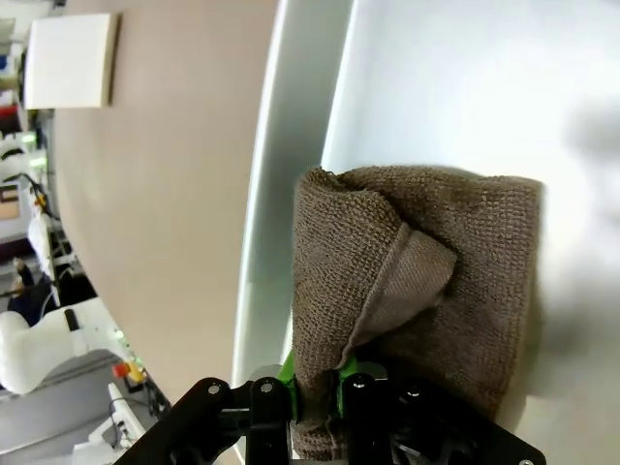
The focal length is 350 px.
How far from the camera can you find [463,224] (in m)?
0.095

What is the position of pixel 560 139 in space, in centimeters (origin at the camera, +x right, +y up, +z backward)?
(7.6, 3.1, -8.6)

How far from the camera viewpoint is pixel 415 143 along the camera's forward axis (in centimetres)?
12.0

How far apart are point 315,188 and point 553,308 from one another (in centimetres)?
8.9

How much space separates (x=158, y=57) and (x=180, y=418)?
0.848ft

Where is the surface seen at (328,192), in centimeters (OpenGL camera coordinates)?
(0.6, 1.4, -10.7)

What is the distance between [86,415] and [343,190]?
12.964 feet

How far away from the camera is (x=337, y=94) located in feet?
0.442

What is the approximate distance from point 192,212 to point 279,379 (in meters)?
0.158

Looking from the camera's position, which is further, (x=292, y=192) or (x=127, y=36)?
(x=127, y=36)

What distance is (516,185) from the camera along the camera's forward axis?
0.302 feet

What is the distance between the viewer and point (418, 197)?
0.350ft

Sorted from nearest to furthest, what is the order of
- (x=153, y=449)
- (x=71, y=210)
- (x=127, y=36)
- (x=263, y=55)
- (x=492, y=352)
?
(x=153, y=449), (x=492, y=352), (x=263, y=55), (x=127, y=36), (x=71, y=210)

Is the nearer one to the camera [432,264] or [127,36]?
[432,264]

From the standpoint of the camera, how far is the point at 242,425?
0.097 metres

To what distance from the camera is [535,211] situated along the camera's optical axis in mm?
91

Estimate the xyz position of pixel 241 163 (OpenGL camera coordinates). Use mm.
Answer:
(-37, 42, -189)

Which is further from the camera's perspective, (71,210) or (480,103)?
(71,210)

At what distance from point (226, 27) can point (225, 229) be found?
0.401 ft

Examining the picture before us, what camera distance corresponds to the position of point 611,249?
0.264 feet

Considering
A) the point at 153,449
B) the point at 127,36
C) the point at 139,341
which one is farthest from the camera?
the point at 139,341

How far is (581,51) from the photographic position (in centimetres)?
7.3

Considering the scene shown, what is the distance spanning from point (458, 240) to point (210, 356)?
22.9 centimetres
